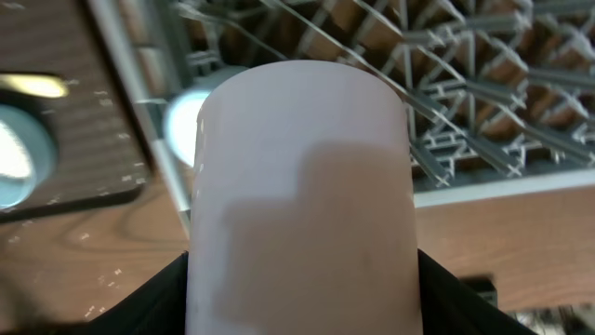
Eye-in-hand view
Find the distance between the spot at (408, 301) and the camera.
(A) 2.9 cm
(B) 4.6 cm
(C) 7.4 cm
(D) 1.8 cm
=> (C) 7.4 cm
How far is the spot at (552, 43) from where the picture was taken?
(A) 25.9 cm
(B) 14.9 cm
=> (A) 25.9 cm
Could you estimate how far the spot at (99, 174) is from the camera?
(A) 37.0 cm
(B) 79.3 cm
(C) 8.0 cm
(D) 17.2 cm
=> (A) 37.0 cm
